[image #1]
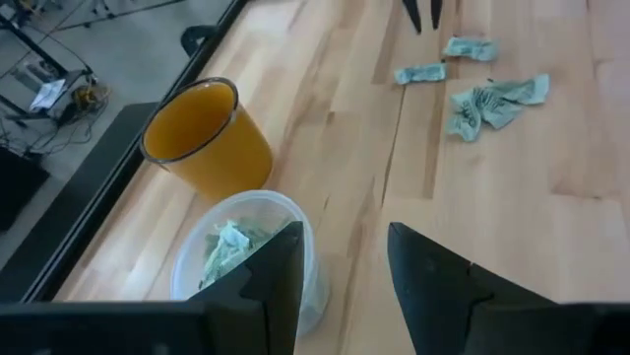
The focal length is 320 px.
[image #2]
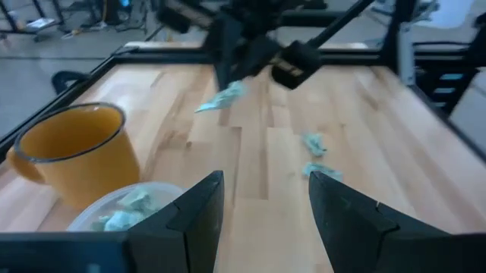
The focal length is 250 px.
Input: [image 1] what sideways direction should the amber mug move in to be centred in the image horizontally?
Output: Right.
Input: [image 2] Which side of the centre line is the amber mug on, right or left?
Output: Left.
